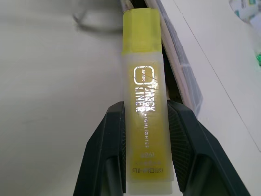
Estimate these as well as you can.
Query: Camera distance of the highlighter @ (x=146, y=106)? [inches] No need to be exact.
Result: That's 3 inches.
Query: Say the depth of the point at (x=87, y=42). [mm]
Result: It's roughly 170 millimetres from the lens.
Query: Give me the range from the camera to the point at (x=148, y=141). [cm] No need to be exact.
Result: About 8 centimetres from the camera.
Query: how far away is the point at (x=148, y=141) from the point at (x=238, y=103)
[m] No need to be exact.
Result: Approximately 0.30 metres.
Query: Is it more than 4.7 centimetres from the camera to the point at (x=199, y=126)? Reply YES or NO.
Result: YES
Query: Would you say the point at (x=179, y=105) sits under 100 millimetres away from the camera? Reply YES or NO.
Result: YES
